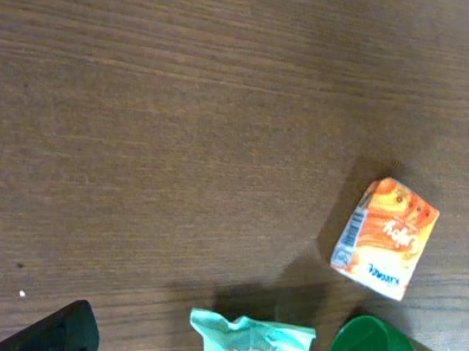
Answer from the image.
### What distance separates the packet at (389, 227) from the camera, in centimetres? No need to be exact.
27 cm

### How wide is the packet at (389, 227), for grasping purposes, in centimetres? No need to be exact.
6 cm

